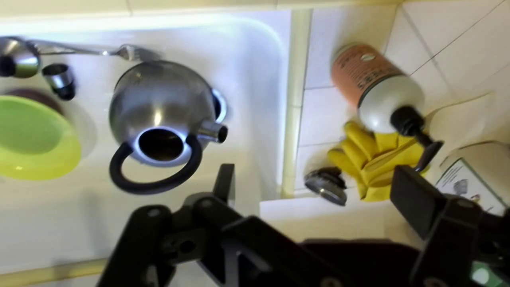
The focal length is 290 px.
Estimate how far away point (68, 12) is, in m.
0.287
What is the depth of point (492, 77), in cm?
45.2
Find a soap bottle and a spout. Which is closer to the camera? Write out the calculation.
Soap bottle: pixel (379, 90), depth ≈ 29.4 cm
Spout: pixel (213, 132), depth ≈ 49.6 cm
Comparison: 29.4 < 49.6
Answer: soap bottle
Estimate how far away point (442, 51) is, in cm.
40.6
